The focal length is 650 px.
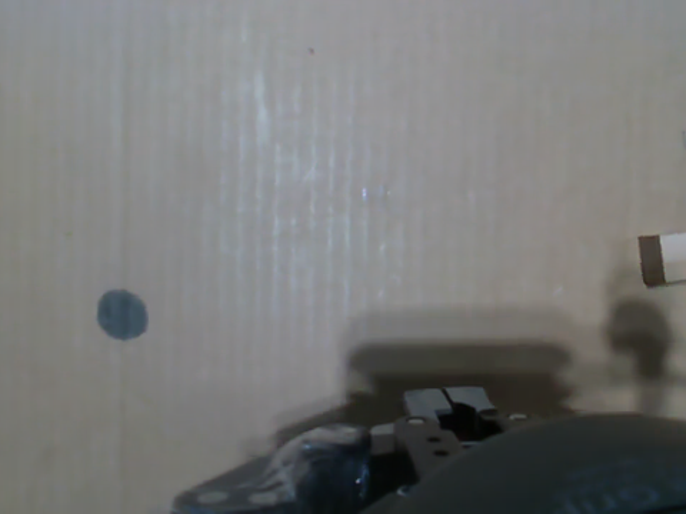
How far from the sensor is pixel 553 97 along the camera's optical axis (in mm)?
288

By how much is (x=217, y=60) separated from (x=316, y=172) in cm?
6.4

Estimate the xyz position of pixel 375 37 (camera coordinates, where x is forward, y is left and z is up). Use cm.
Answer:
(28.3, -1.4, 9.6)

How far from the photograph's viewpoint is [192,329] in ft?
0.922

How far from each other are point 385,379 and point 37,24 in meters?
0.213

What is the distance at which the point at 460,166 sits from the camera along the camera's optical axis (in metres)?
0.286

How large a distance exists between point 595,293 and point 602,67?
0.100 meters

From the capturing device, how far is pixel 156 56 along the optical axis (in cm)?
27.9

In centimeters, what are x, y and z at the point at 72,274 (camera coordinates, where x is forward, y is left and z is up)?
(27.8, 11.7, -0.8)

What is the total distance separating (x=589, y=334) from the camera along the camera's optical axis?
0.290m

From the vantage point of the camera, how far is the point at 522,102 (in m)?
0.287

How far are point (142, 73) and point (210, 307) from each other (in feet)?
0.345

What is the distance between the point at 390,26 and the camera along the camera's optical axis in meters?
0.284

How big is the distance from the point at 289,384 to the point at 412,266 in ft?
0.247

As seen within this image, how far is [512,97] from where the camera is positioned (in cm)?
28.7

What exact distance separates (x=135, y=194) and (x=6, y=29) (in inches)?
3.47

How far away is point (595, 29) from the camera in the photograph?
28.8 cm

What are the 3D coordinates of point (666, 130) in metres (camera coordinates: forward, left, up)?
(0.291, -0.143, 0.056)
